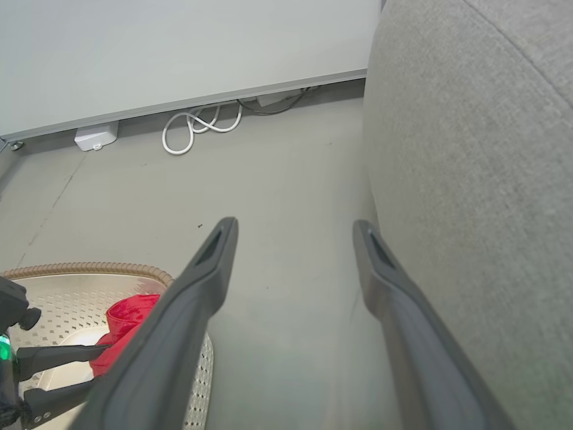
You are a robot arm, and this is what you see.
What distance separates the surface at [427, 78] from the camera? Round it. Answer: 18 cm
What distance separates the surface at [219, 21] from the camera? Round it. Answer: 53 cm
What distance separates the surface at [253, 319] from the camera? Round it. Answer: 42 cm
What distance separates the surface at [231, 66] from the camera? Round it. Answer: 60 cm
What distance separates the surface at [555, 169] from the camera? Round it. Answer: 10 cm
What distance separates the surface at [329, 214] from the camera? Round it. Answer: 50 cm
